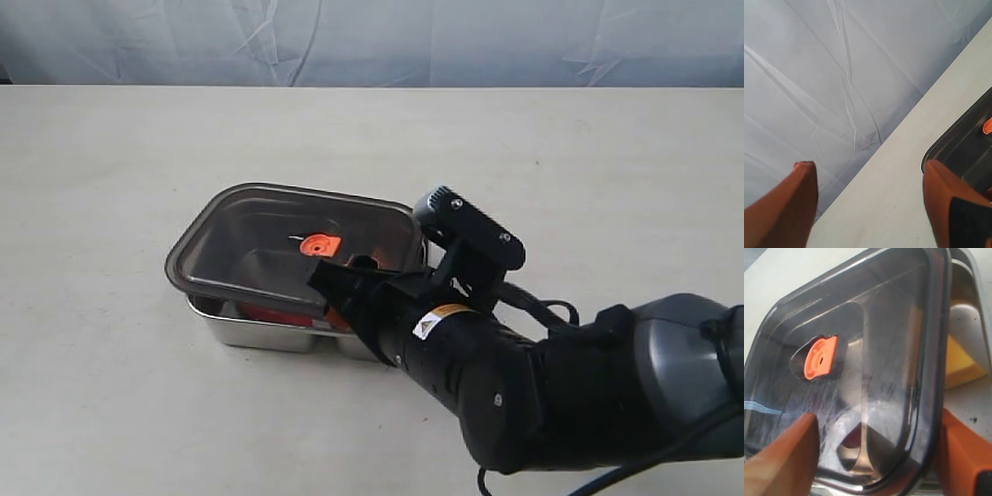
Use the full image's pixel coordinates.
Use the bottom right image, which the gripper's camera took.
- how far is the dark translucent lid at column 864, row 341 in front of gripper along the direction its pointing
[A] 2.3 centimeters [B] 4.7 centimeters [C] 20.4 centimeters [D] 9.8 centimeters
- B
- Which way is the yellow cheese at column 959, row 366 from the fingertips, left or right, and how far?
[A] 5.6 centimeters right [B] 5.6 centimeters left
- A
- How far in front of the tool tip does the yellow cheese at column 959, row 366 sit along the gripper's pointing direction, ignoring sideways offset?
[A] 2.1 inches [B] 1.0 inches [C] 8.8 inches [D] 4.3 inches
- A
